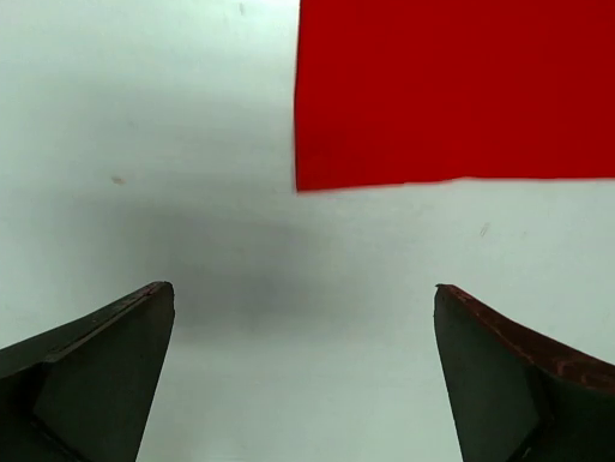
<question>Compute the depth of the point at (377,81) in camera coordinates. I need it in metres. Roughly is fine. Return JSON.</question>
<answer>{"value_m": 0.22}</answer>
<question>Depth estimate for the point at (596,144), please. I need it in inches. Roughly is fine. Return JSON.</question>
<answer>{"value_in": 10}</answer>
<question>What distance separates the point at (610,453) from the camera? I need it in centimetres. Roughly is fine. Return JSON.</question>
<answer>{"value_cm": 6}</answer>
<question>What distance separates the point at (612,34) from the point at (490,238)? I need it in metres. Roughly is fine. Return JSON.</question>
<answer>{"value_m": 0.12}</answer>
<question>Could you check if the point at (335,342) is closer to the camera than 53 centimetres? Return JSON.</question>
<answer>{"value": true}</answer>
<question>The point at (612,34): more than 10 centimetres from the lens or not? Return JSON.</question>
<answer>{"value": true}</answer>
